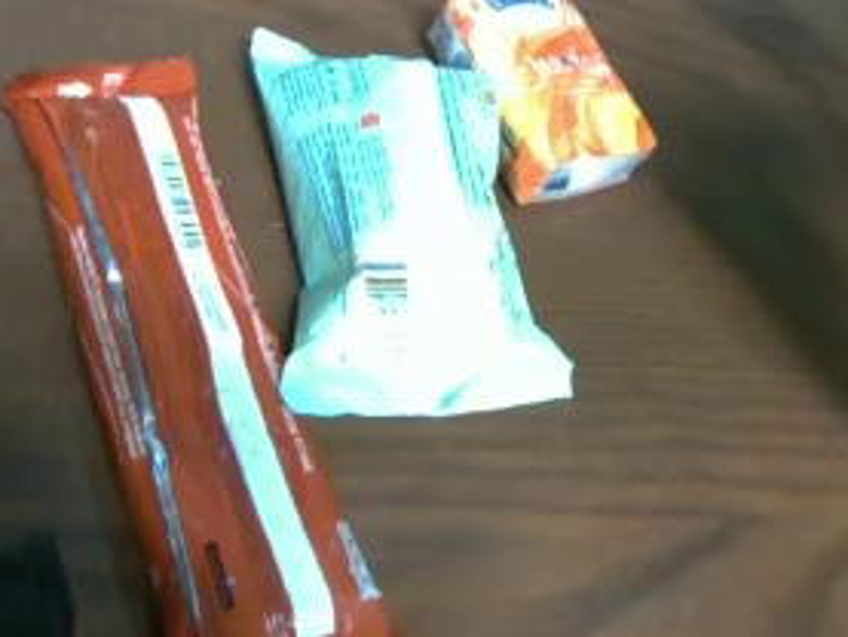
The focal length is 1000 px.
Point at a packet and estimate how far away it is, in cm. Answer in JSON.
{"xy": [424, 344], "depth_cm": 24.9}
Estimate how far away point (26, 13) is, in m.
0.284
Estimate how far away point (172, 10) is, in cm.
31.0
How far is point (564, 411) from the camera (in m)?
0.297
